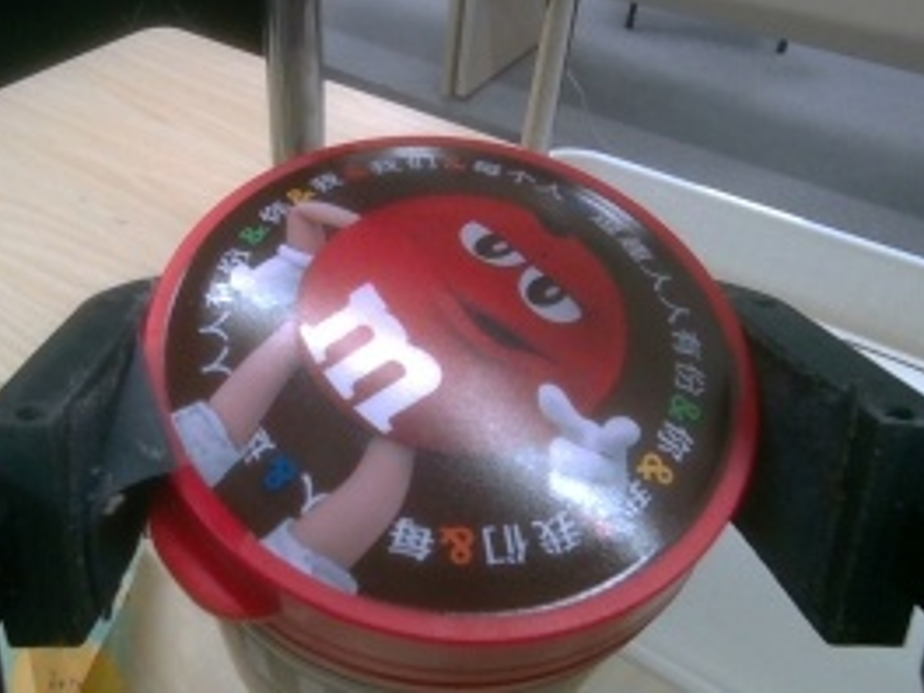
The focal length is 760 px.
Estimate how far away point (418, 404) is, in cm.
7.7
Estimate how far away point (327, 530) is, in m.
0.069
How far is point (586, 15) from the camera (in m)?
2.305
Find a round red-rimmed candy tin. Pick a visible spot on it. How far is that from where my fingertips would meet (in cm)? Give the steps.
Where the fingertips would meet: at (416, 317), depth ≈ 11.2 cm
Round red-rimmed candy tin: at (453, 379), depth ≈ 7.8 cm
Forward = object depth - fingertip depth = 7.8 - 11.2 = -3.4 cm
Right of the fingertips ≈ 0.1 cm
Down from the fingertips ≈ 0.4 cm
Straight-line distance = √(forward² + right² + down²) = √((-3.4)² + 0.1² + 0.4²) = 3.4 cm
